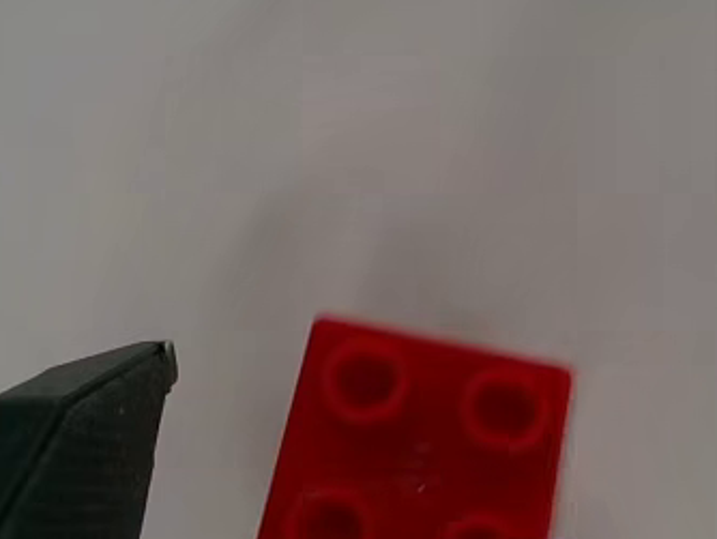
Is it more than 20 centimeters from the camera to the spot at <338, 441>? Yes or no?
No.
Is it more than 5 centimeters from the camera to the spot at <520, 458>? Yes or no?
Yes.
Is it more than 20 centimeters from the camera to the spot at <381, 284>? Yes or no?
No.
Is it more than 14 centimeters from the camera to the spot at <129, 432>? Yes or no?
No.
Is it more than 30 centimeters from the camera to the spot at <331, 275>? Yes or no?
No.
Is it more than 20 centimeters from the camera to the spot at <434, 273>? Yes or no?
No.
